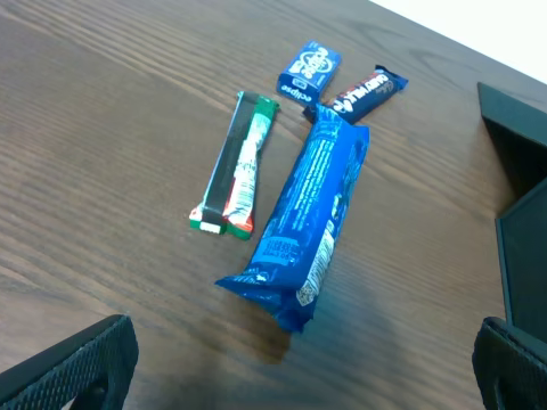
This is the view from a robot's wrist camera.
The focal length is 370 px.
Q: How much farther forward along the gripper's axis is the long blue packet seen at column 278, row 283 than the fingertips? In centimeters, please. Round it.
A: 8 cm.
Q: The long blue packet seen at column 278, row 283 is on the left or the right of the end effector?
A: Left.
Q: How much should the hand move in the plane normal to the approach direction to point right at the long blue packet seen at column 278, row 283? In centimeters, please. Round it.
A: 1 cm left, 5 cm down.
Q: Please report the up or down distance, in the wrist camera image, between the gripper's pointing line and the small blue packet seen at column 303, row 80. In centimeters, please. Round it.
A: 3 cm up.
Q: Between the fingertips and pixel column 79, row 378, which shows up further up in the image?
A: The fingertips.
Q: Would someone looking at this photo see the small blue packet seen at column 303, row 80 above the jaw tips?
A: Yes.
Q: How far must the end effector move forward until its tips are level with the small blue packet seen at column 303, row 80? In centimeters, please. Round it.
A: 27 cm.
